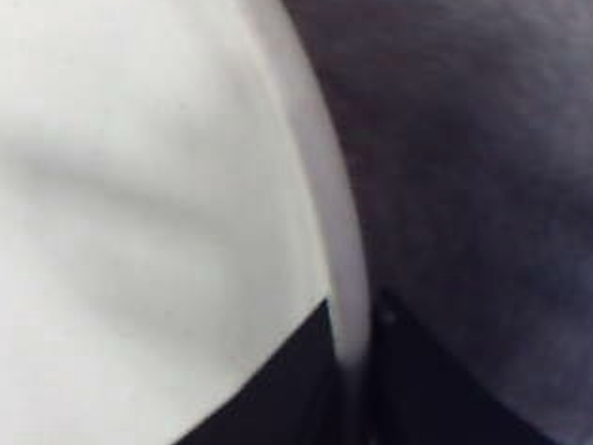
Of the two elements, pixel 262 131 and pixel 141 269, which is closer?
pixel 262 131

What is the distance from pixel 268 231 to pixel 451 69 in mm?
42

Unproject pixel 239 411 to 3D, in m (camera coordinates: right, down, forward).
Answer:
(-0.006, 0.020, 0.096)

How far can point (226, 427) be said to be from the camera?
0.092m

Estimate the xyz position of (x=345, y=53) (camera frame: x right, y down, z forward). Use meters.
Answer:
(0.008, -0.029, 0.147)

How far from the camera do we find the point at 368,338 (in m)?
0.116

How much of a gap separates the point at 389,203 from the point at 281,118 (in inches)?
1.28

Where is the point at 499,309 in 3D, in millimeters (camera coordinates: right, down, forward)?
(34, 15, 145)

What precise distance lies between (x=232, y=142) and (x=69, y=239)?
45 mm

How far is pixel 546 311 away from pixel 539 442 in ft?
0.188

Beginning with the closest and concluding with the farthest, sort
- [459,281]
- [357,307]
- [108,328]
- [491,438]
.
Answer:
[491,438], [357,307], [459,281], [108,328]

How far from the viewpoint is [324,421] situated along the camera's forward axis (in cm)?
9.8

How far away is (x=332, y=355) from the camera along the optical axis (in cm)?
10.9

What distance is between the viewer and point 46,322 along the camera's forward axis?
0.593 feet

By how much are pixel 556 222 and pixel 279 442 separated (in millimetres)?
68

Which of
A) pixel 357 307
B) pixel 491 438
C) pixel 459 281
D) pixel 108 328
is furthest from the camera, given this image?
pixel 108 328

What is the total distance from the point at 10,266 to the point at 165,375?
4.1cm

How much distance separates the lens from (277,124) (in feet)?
0.462

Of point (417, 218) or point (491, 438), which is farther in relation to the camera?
point (417, 218)

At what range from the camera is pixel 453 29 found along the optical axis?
137 mm

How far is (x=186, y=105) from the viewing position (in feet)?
0.488

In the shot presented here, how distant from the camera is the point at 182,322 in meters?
0.164

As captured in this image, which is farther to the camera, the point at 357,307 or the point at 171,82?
the point at 171,82
